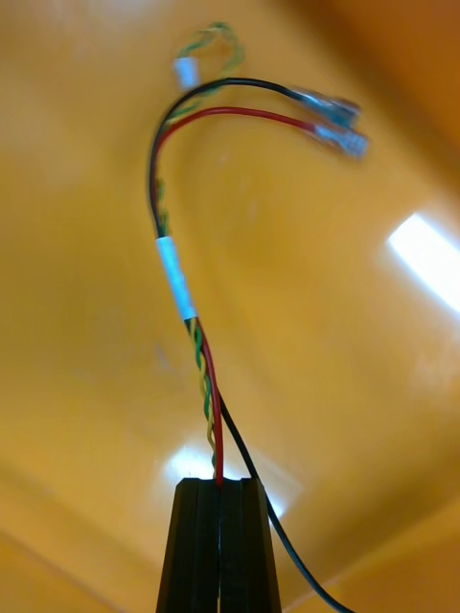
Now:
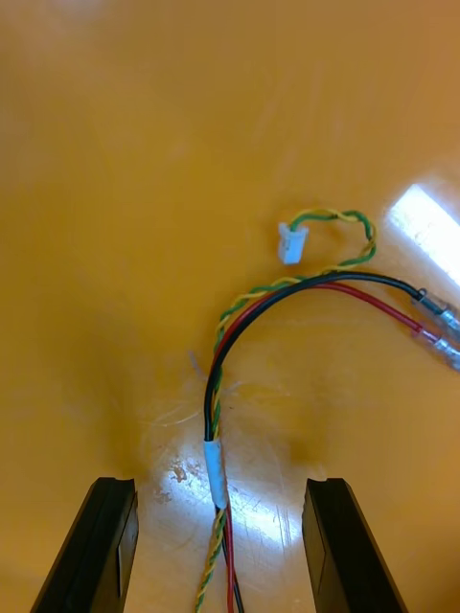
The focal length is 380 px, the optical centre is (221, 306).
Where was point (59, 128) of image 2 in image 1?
[86, 197]
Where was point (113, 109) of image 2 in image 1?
[118, 189]
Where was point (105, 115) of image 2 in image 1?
[114, 192]
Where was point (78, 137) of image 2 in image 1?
[96, 203]
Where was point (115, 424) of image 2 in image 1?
[106, 382]
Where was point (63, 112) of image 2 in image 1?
[89, 188]
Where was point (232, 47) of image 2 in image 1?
[190, 160]
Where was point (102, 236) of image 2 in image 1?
[106, 262]
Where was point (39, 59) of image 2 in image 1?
[78, 159]
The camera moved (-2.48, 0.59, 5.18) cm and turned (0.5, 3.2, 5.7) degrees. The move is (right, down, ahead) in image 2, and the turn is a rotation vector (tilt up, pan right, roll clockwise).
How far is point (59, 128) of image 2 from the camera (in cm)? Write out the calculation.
Same point in image 1: (86, 197)
Lens distortion: small
With the camera's turn undone = (86, 197) rotated by (-0.5, -3.2, -5.7) degrees = (52, 213)
Parallax in y = 213 - 128 = 85 px
Pixels from centre = 213 - 306 = -93 px
Depth = (focal length · move down - pixels from centre · move ahead) / parallax = (380 · 0.59 - (-93) · 5.18) / 85 = (224.2 - (-481.74)) / 85 = 705.94 / 85 = 8.3 cm
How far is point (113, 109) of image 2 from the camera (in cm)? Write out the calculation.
Same point in image 1: (118, 189)
Lens distortion: small
With the camera's turn undone = (118, 189) rotated by (-0.5, -3.2, -5.7) degrees = (84, 203)
Parallax in y = 203 - 109 = 94 px
Pixels from centre = 203 - 306 = -103 px
Depth = (focal length · move down - pixels from centre · move ahead) / parallax = (380 · 0.59 - (-103) · 5.18) / 94 = (224.2 - (-533.54)) / 94 = 757.74 / 94 = 8.1 cm
